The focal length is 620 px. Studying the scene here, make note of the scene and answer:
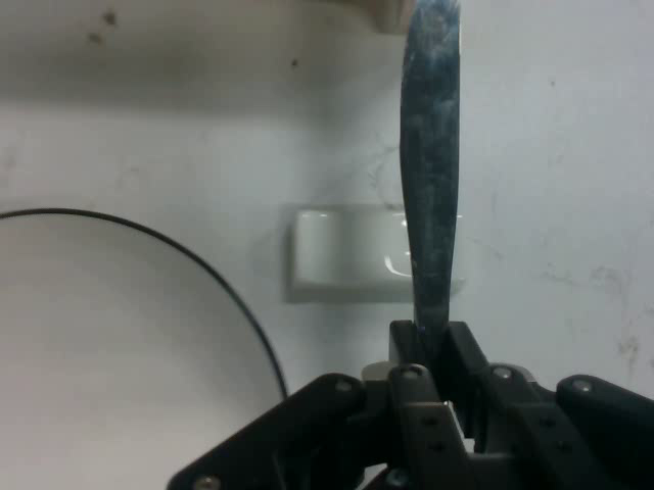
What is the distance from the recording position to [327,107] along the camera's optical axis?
0.292m

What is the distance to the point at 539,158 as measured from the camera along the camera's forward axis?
291 mm

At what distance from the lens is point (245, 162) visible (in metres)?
0.285

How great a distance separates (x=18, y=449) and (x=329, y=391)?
0.184 meters

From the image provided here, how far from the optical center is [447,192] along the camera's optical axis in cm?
16.6

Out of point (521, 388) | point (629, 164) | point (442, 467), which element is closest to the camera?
point (442, 467)

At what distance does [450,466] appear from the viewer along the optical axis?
0.097 m

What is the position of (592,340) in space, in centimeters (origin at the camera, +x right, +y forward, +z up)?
(11.6, 27.4, -4.2)

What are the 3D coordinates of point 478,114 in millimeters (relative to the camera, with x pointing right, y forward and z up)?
(72, 294, 62)

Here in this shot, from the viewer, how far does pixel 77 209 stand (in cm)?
26.0

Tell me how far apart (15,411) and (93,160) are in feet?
0.369

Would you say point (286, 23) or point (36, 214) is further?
point (286, 23)

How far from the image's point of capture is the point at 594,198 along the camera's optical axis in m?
0.288

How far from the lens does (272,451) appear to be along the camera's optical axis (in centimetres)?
10.9

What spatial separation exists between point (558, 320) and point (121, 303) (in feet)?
0.628

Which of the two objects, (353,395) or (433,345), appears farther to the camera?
(433,345)

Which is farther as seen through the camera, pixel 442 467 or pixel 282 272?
pixel 282 272

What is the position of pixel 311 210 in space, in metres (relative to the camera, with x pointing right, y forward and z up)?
(-0.007, 0.268, 0.015)

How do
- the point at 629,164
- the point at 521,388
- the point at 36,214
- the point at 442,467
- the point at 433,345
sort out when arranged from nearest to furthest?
the point at 442,467 < the point at 521,388 < the point at 433,345 < the point at 36,214 < the point at 629,164

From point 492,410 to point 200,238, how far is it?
179mm

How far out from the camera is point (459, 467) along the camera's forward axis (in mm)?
97

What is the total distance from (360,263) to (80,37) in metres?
0.172

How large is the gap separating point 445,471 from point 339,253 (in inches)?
6.69
